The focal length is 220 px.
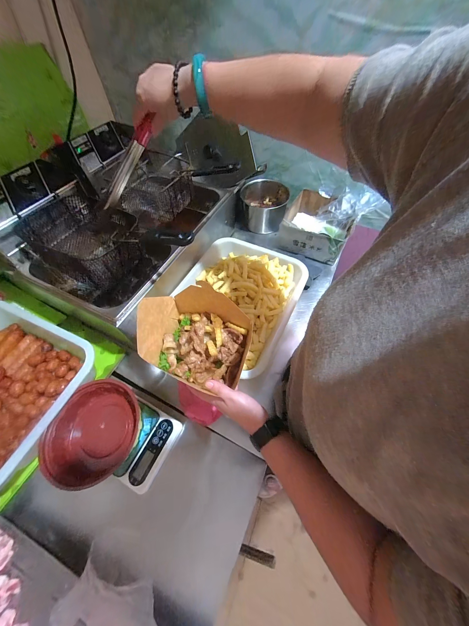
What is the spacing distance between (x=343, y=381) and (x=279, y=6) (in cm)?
85.8

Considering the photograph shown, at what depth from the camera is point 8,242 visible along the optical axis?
48.3 cm

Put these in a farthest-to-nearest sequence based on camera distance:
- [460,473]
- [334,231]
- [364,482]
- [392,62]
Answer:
[334,231] > [392,62] > [364,482] > [460,473]

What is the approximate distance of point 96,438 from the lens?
427mm

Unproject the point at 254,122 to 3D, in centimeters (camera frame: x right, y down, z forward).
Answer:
(3.1, -29.5, 33.4)

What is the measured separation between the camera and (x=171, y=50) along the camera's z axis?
66.7 centimetres

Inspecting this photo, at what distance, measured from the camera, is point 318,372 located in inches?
9.28

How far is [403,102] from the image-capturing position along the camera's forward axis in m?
0.19

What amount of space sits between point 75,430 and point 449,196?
64.2 centimetres

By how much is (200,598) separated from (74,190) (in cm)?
85.8

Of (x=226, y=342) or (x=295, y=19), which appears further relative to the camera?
(x=295, y=19)

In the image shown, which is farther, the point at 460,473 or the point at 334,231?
the point at 334,231

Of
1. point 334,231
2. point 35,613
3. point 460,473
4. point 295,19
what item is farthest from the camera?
point 334,231

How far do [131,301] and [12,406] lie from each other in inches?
13.06

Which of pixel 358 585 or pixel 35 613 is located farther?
pixel 35 613

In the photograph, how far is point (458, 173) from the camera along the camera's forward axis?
0.17m

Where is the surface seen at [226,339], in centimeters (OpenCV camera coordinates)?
(-1.6, 5.2, 43.1)

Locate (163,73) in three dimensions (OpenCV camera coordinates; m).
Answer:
(-0.114, -0.387, 0.348)

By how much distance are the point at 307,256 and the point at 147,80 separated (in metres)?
0.57

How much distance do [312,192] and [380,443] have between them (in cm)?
81.6

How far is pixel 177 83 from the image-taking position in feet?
1.08

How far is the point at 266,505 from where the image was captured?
99.3cm

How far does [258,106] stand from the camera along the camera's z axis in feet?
1.03
